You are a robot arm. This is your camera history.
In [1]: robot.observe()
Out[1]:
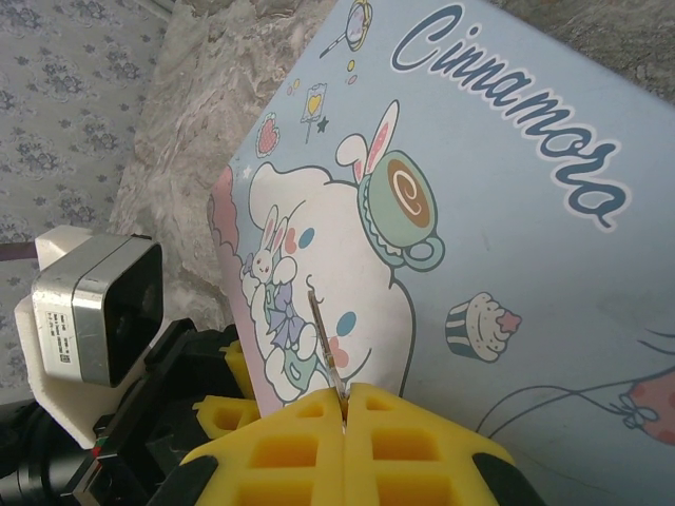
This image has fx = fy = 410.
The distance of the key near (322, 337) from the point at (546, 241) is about 2.4 in.
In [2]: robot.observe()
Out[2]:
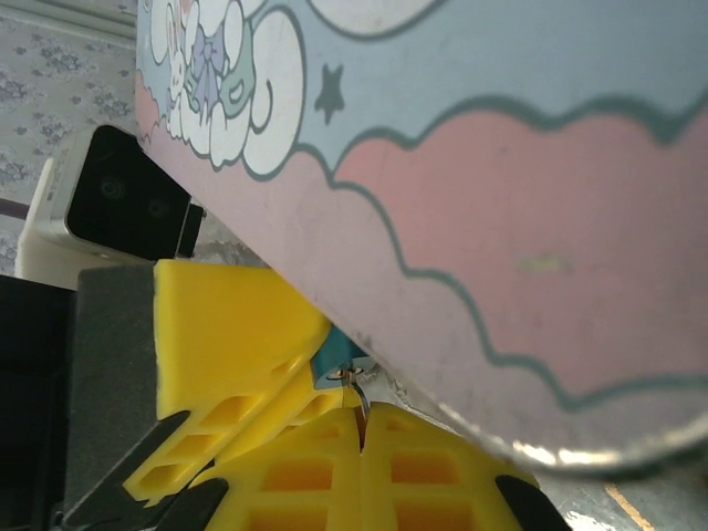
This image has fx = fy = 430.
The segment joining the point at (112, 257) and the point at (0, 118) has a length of 24.4 in.
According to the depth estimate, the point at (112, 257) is 6.1 in from the camera.
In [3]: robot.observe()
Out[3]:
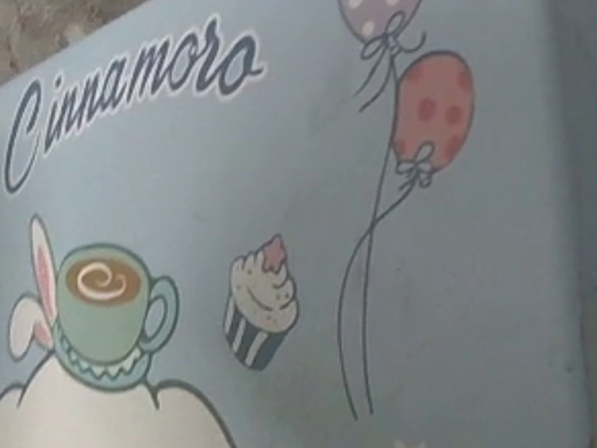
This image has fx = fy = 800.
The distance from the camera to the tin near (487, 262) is 3.1 in.
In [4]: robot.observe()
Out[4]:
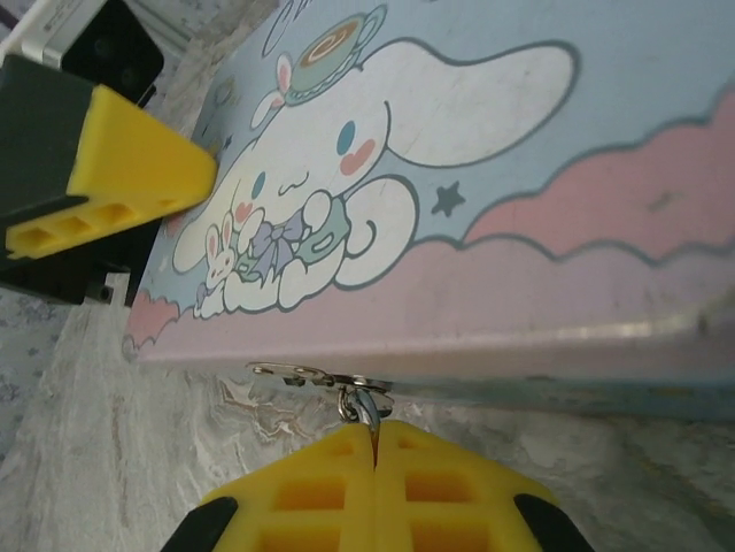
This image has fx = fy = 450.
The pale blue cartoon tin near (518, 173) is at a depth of 2.3 in.
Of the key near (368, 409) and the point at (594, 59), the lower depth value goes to the point at (594, 59).
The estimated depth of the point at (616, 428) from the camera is 4.2 in.
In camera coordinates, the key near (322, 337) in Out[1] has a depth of 4.5 in.
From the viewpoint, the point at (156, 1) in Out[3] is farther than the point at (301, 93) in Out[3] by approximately 1.2 in.
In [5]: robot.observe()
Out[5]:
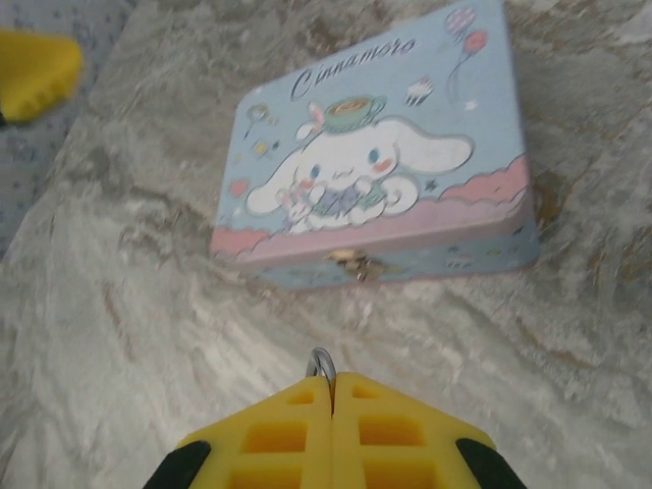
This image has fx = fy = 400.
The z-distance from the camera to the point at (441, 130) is 7.2 in.
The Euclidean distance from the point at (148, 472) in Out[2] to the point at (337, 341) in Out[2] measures 2.1 in.
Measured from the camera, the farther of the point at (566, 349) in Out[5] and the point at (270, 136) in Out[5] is the point at (270, 136) in Out[5].
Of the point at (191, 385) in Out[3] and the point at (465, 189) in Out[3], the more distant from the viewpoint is the point at (191, 385) in Out[3].
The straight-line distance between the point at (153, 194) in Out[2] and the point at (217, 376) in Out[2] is 4.1 in.
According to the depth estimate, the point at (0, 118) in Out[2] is 23.1 in from the camera.
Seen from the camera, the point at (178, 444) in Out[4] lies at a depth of 10.1 in.
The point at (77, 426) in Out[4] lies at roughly 15.7 in from the camera.
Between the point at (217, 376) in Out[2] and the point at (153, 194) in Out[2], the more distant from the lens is the point at (153, 194) in Out[2].
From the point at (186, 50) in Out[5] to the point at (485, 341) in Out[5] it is 20.6 in.
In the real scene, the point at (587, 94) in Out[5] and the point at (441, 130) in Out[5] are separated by 4.6 in, point to point.
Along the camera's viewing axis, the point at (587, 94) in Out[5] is 9.1 in out.
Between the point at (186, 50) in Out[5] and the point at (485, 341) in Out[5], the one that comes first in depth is the point at (485, 341) in Out[5].
